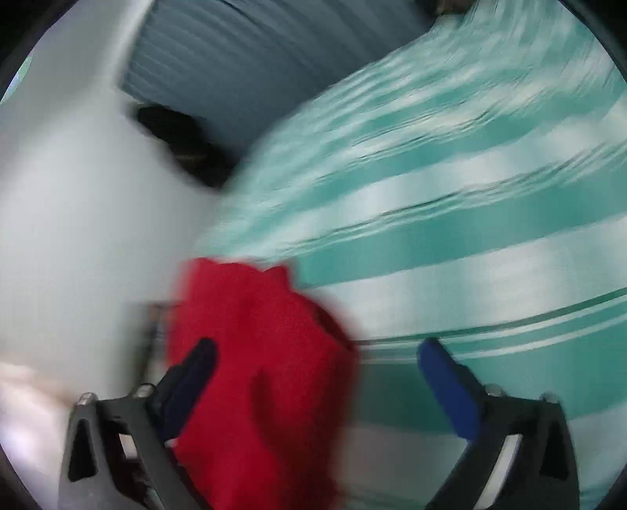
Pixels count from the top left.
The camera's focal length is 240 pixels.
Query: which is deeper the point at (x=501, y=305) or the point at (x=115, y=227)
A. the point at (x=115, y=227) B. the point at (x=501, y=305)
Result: A
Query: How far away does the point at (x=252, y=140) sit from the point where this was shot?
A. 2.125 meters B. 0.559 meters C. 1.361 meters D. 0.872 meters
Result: A
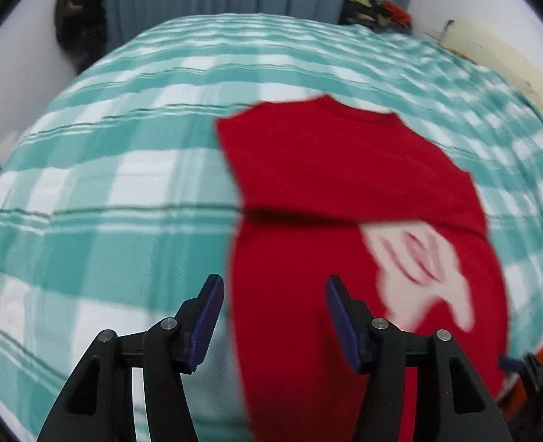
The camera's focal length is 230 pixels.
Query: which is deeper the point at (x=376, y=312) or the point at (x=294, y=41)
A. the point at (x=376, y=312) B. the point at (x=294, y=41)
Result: B
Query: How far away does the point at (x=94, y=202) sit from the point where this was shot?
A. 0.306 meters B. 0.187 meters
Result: B
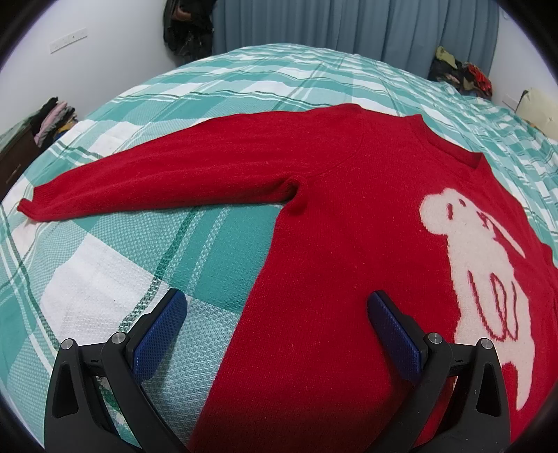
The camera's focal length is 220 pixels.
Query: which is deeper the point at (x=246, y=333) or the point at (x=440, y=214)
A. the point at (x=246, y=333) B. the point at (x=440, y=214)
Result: B
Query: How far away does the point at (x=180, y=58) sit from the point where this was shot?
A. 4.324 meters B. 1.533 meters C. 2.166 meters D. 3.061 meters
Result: B
